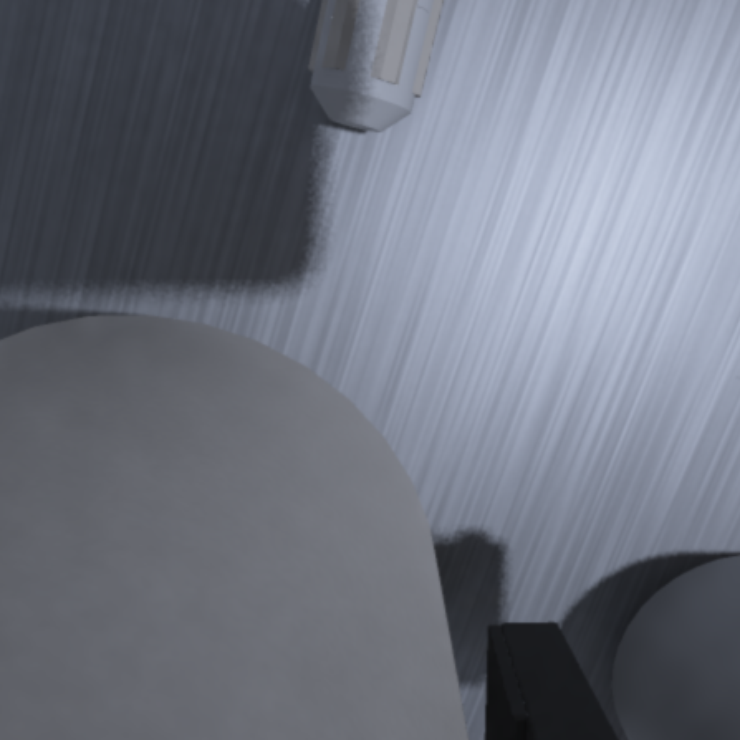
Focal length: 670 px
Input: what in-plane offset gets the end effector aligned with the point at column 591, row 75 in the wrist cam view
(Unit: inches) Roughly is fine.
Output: The move is 2 inches to the right and 3 inches up.
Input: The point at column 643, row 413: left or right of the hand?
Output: For the point at column 643, row 413, it's right.
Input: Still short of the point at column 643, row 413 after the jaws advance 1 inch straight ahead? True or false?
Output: false
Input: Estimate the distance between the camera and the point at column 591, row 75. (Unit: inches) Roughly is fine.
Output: 3 inches, roughly.
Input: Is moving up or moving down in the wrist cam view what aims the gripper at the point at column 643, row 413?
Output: Up from the camera's view.
